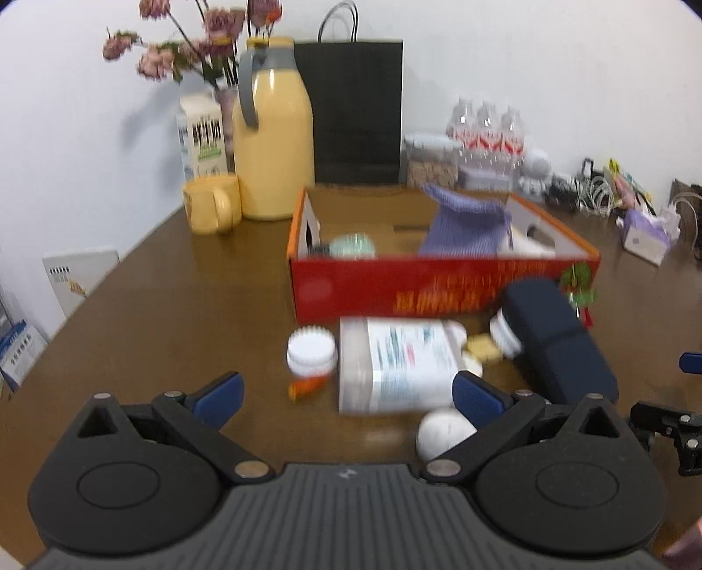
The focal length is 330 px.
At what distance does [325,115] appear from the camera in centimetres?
57.3

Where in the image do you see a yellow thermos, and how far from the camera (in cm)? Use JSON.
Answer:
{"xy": [272, 132], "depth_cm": 45.4}

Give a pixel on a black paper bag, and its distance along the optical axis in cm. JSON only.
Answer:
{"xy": [356, 110], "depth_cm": 56.4}

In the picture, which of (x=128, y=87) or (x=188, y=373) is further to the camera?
(x=128, y=87)

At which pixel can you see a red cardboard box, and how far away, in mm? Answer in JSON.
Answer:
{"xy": [443, 287], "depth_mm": 278}

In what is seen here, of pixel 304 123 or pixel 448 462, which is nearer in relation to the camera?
pixel 448 462

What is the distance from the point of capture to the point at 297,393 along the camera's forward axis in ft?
0.73

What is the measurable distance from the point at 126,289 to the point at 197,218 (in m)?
0.17

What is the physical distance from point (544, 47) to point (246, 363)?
92.2cm

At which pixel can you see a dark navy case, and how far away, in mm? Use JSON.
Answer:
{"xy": [555, 342], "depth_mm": 219}

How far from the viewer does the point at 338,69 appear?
522 millimetres

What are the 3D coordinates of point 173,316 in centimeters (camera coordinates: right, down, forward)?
(-18.3, 2.4, 30.7)

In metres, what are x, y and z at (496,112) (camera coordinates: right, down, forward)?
(0.350, -0.430, 0.638)

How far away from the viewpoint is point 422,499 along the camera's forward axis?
0.165 ft

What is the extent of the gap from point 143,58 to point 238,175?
0.30m

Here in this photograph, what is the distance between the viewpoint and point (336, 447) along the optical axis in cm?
19.5

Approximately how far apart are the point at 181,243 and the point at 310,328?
0.982 ft

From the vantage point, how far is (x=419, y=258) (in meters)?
0.26

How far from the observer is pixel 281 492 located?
5.2 cm

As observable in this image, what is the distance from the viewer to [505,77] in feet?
1.95

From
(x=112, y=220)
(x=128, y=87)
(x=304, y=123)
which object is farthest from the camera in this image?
(x=112, y=220)

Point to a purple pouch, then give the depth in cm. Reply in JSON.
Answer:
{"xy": [465, 228], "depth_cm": 34.3}

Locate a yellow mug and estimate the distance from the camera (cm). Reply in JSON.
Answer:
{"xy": [213, 202], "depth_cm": 45.3}
